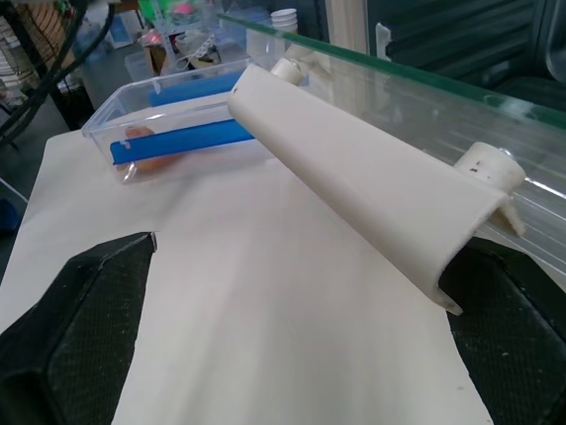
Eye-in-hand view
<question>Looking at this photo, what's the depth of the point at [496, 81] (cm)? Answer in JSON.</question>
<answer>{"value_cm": 33.1}</answer>
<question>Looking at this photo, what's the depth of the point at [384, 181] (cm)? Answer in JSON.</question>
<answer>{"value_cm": 9.3}</answer>
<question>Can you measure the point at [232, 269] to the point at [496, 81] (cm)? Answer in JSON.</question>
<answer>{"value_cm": 26.9}</answer>
